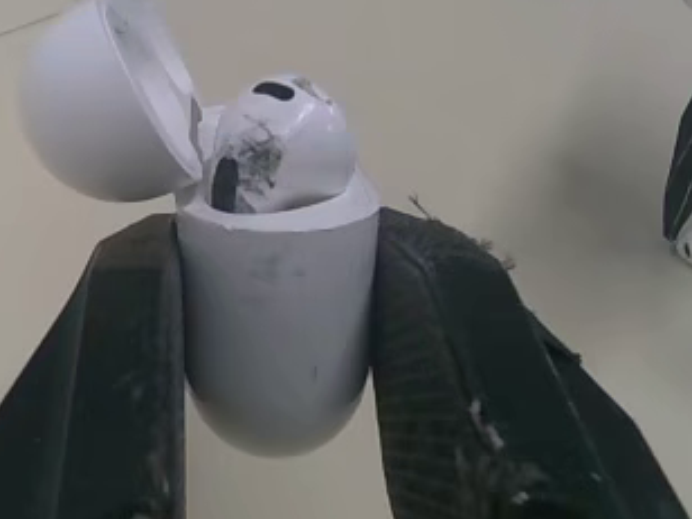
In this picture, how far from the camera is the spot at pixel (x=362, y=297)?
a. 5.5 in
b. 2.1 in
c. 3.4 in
c
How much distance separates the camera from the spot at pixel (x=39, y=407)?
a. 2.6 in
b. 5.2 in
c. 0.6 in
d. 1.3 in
a
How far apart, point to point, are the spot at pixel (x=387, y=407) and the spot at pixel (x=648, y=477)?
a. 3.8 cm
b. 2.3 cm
b
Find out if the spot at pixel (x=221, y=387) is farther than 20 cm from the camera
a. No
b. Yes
a
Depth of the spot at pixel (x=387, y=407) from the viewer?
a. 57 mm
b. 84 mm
b
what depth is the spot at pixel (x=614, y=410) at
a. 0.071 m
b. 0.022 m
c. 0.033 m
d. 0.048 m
a
